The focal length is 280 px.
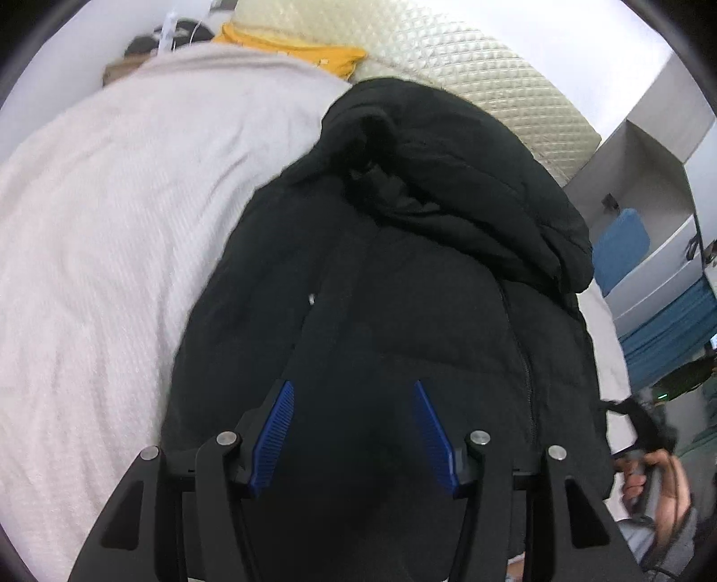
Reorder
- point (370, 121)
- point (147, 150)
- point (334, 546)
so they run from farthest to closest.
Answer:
1. point (147, 150)
2. point (370, 121)
3. point (334, 546)

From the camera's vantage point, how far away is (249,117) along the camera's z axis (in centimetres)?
38.0

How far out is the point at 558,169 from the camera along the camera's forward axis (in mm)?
936

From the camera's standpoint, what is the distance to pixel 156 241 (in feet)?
0.706

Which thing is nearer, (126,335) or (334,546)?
(334,546)

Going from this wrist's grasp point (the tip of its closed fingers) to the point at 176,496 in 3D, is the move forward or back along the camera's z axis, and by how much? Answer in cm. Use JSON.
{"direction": "back", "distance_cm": 7.3}

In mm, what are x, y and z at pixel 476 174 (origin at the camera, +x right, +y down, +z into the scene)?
(134, -152, 254)

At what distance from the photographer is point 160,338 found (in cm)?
17.7

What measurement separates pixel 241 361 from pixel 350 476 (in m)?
0.103

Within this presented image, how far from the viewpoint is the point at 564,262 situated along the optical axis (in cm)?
29.7

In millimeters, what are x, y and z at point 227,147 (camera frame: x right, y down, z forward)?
(-184, -240, 318)

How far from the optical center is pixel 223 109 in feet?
1.226

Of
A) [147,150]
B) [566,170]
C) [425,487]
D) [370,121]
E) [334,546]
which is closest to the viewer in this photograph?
[334,546]

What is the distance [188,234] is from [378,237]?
0.640 ft

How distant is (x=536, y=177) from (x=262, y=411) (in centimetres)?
39.1

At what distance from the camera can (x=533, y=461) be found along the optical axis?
64 millimetres

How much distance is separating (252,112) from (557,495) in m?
0.601

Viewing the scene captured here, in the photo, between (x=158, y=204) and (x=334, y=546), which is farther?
(x=158, y=204)

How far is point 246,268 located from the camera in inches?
8.04

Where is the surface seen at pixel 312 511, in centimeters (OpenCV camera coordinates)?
(-2.5, 12.1, 13.3)

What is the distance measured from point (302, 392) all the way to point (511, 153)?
0.352 meters

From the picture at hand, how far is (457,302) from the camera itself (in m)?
0.258

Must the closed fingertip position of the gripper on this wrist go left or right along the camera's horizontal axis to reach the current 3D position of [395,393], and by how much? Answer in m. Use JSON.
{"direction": "right", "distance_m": 0.030}

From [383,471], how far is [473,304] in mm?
186

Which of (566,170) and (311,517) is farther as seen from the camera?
(566,170)

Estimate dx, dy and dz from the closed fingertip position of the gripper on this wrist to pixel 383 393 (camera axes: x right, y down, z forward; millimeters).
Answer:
(21, 23, 59)

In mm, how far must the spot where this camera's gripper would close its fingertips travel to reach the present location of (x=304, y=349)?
68
